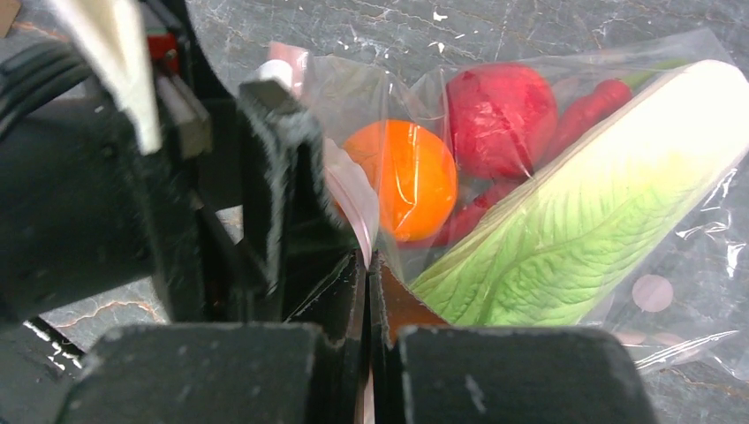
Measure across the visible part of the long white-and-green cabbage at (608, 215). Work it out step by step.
Real size ~ 7.4 cm
Opposite edges: (556, 160), (646, 255)
Size in the image = sqrt((646 - 556)**2 + (255 - 160)**2) = 131 px
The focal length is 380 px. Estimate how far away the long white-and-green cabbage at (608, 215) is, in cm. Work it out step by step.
Distance from the camera = focal length * real size / size in the image = 380 * 7.4 / 131 = 21.5 cm
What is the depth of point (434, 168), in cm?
21.6
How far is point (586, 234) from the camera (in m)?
0.214
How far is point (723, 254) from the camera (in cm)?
27.9
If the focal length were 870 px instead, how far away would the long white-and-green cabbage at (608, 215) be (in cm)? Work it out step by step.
Distance from the camera = focal length * real size / size in the image = 870 * 7.4 / 131 = 49.1 cm
